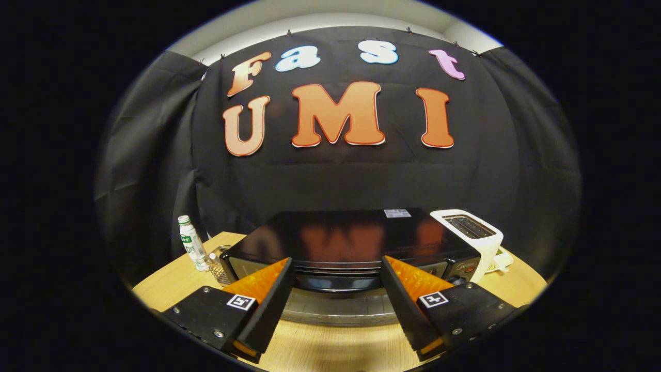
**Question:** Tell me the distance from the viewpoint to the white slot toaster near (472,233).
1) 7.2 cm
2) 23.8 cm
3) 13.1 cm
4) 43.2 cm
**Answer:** 2)

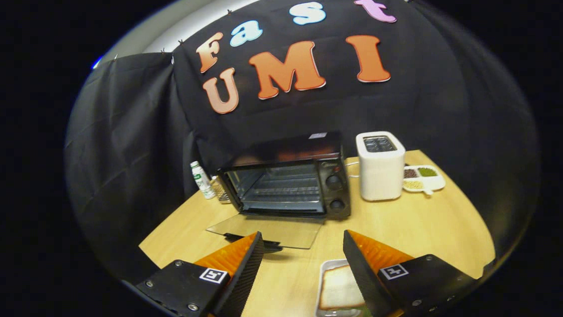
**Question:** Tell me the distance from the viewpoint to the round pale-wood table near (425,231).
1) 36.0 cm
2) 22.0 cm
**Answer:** 2)

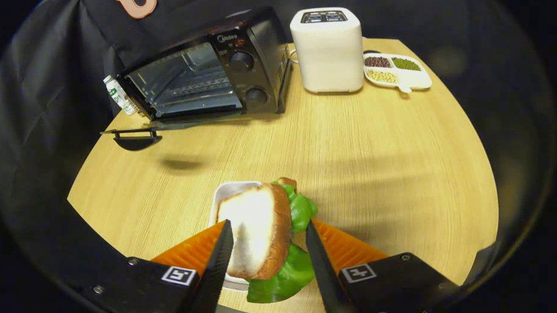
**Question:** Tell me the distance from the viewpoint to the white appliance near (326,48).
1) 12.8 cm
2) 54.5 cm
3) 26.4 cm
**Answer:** 3)

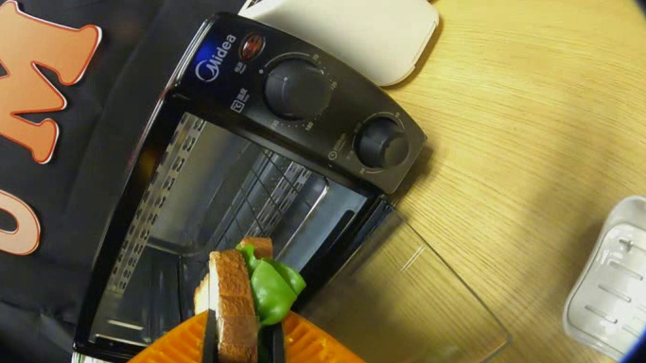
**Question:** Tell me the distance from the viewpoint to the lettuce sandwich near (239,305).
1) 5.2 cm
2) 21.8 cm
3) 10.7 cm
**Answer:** 3)

